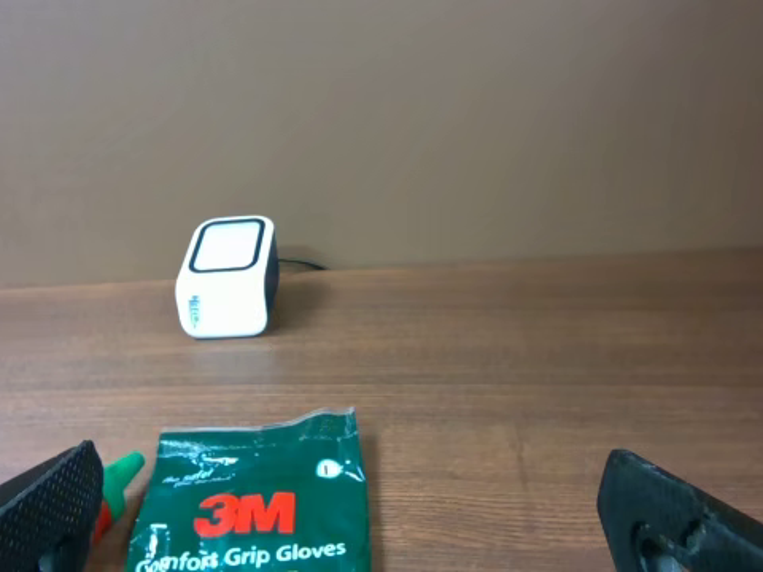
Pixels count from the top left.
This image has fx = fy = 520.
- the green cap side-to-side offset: 148mm left.
